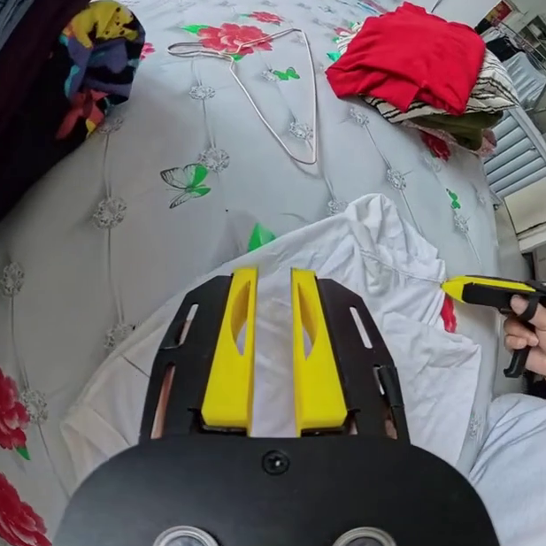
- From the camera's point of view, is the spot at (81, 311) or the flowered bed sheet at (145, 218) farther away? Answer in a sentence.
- In terms of distance to the camera, between the flowered bed sheet at (145, 218) and the spot at (81, 311) the larger belongs to the flowered bed sheet at (145, 218).
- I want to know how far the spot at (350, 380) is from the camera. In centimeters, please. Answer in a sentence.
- The spot at (350, 380) is at a depth of 7.1 centimetres.
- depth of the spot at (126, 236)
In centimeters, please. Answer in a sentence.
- In this image, the depth of the spot at (126, 236) is roughly 21.8 centimetres.
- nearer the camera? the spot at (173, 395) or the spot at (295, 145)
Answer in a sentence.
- From the camera's viewpoint, the closer of the spot at (173, 395) and the spot at (295, 145) is the spot at (173, 395).
